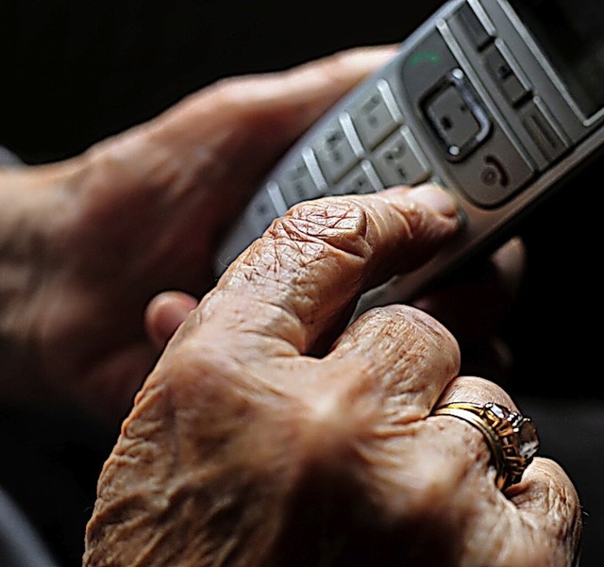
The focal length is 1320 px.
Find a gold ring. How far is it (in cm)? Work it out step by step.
Location: (500, 436)
Endpoints: (454, 402), (528, 464)
Span in the image = sqrt((528 - 454)**2 + (464 - 402)**2) = 97 px
Real span ~ 1.9 cm
Distance from the camera = focal length * real span / span in the image = 1320 * 1.9 / 97 = 25.9 cm
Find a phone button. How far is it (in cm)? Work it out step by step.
Location: (456, 115)
Endpoints: (446, 74), (466, 155)
Span in the image = sqrt((466 - 446)**2 + (155 - 74)**2) = 83 px
Real span ~ 2.1 cm
Distance from the camera = focal length * real span / span in the image = 1320 * 2.1 / 83 = 33.4 cm
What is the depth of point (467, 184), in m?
0.32
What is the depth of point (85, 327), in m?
0.41
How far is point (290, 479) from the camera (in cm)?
24.2
